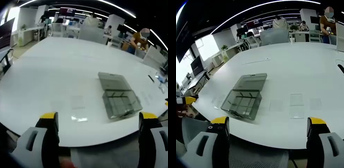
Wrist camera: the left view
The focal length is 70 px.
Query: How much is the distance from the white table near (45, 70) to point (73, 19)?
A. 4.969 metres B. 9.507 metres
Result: A. 4.969 metres
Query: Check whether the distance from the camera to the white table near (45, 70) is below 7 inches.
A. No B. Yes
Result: A. No
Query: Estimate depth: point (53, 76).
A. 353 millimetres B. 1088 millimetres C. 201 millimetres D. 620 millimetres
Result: A. 353 millimetres
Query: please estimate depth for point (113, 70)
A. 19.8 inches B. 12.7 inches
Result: A. 19.8 inches
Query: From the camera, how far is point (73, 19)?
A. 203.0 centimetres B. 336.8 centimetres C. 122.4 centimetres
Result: B. 336.8 centimetres
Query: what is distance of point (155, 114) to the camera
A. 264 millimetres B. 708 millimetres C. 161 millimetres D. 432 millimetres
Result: A. 264 millimetres
